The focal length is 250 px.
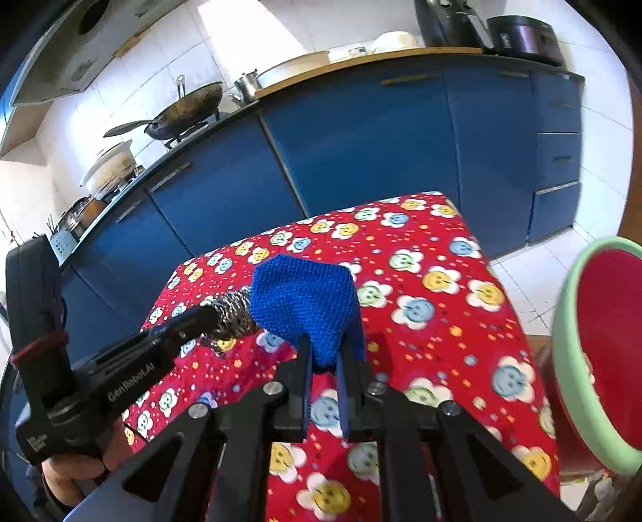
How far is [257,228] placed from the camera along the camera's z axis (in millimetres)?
666

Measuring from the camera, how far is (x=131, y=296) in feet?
2.537

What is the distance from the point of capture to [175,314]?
37.2cm

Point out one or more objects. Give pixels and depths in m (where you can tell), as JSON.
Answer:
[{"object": "white wall tiles", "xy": [225, 48]}, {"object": "bin", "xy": [598, 353]}, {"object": "blue cloth", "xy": [307, 305], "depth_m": 0.118}]

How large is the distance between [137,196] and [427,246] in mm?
742

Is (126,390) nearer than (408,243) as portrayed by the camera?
Yes

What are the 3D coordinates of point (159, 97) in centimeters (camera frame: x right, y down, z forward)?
(-72.6, -81.1, 69.0)

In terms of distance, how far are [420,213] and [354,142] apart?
1.055 ft

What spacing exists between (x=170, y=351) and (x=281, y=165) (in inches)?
21.67

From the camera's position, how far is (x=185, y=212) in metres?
0.602

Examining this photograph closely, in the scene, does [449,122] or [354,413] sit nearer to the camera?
[354,413]

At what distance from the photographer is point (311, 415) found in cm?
18.1

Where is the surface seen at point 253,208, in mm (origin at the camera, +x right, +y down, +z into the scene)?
(-183, -188, 625)

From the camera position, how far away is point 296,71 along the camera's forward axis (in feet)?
1.431

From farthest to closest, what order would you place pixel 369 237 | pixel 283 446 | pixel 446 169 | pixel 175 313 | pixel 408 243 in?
pixel 446 169
pixel 175 313
pixel 369 237
pixel 408 243
pixel 283 446

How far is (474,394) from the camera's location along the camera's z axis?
14.3 cm

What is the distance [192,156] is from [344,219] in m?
0.441

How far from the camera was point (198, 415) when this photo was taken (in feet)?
0.206
